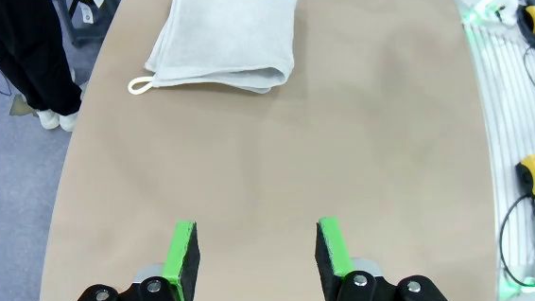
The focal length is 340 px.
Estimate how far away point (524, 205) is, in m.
0.564
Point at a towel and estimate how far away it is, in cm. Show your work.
Pixel: (227, 35)
Edge pixels: (158, 39), (292, 39)
Apparent span = 292 - 158 = 134 px
True span ≈ 19.5 cm
Depth = focal length · true span / apparent span = 340 · 19.5 / 134 = 49.5 cm
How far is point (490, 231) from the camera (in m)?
0.401
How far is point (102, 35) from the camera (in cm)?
142.2
